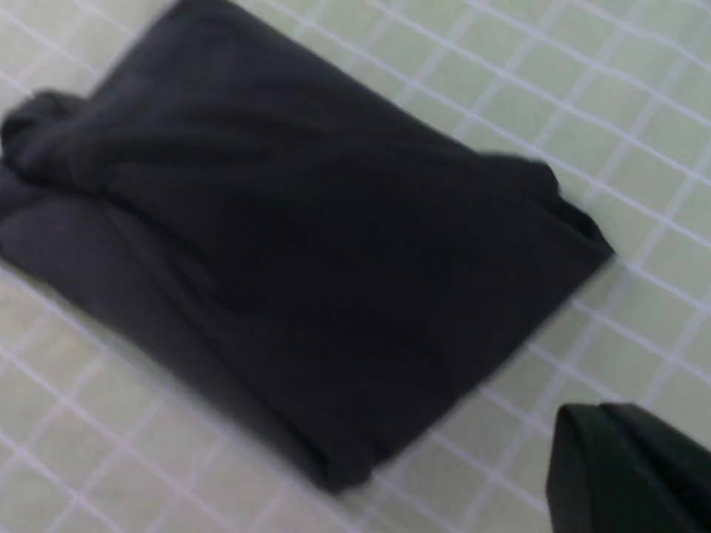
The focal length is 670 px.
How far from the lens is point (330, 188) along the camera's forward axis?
1.351ft

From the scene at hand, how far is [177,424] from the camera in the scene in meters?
0.41

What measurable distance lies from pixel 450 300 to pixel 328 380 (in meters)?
0.08

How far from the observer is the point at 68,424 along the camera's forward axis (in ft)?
1.36

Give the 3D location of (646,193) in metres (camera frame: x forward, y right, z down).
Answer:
(0.441, 0.190, -0.048)

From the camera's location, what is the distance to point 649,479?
0.09 meters

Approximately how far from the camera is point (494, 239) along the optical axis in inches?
15.41

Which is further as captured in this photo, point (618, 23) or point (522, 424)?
point (618, 23)

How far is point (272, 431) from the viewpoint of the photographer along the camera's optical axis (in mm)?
389

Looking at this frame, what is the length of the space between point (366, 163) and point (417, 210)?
0.05m

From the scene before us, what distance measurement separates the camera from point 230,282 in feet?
1.30

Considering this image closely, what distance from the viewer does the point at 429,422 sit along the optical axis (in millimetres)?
389

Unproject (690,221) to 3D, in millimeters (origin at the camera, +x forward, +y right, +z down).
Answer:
(433, 215, -29)

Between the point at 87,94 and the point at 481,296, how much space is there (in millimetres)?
319

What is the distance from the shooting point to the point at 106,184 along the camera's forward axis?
16.82 inches

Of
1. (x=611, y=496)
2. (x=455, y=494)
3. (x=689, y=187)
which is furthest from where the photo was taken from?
(x=689, y=187)

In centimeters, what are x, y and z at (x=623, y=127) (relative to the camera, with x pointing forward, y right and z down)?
(45.7, 18.1, -9.4)

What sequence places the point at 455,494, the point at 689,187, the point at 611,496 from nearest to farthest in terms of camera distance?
the point at 611,496 < the point at 455,494 < the point at 689,187

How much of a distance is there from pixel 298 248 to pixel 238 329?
6.0 cm

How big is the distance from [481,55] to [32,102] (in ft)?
1.03

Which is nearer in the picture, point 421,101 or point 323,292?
point 323,292

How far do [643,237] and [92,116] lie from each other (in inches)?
14.53

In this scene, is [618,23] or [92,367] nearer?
[92,367]
